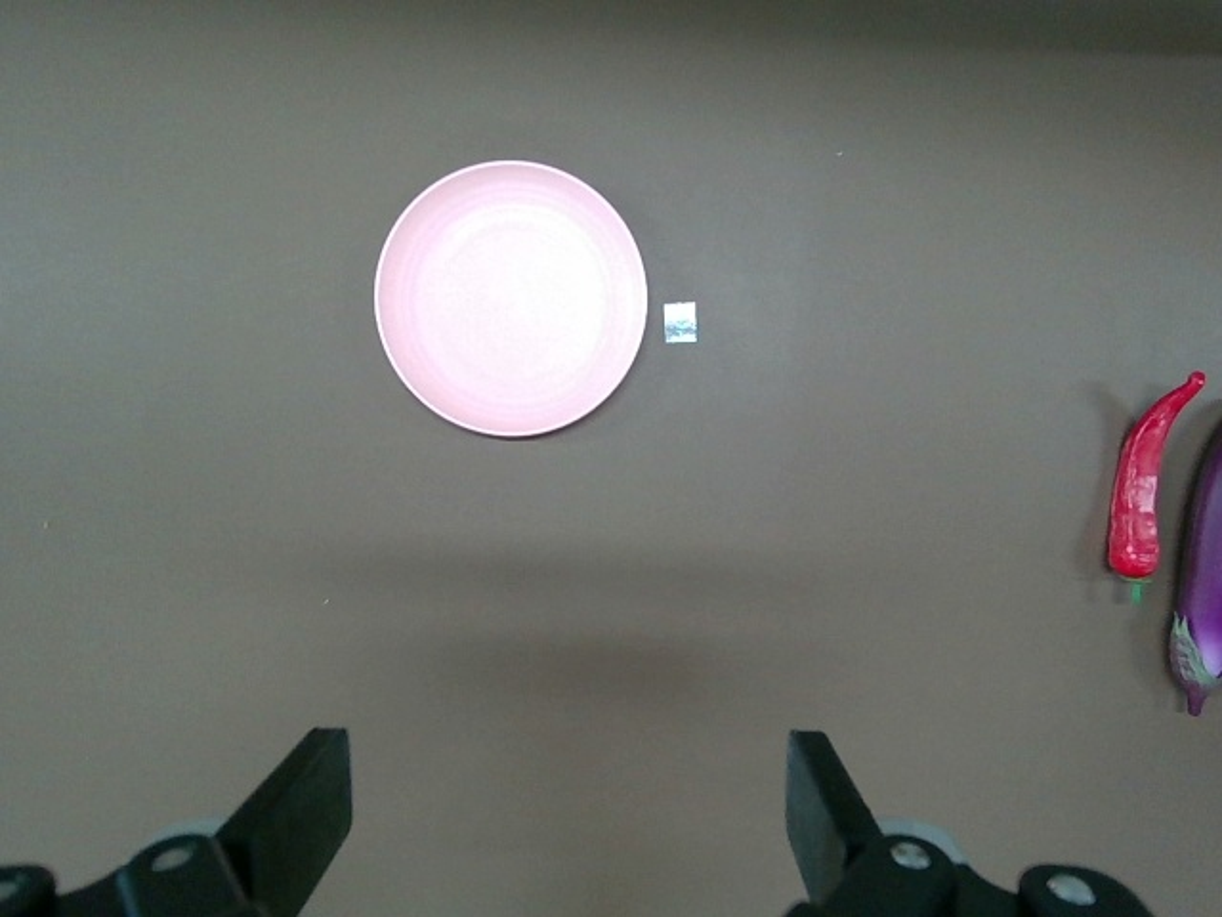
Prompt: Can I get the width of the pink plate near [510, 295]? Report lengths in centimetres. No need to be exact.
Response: Close to 20cm.

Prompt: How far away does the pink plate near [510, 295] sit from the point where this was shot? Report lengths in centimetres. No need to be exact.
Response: It's about 55cm away.

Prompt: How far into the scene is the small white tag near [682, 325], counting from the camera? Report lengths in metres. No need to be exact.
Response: Close to 0.56m.

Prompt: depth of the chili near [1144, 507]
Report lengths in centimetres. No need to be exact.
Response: Approximately 56cm.

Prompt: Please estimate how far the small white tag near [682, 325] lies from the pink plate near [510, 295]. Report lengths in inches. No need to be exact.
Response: I get 5in.

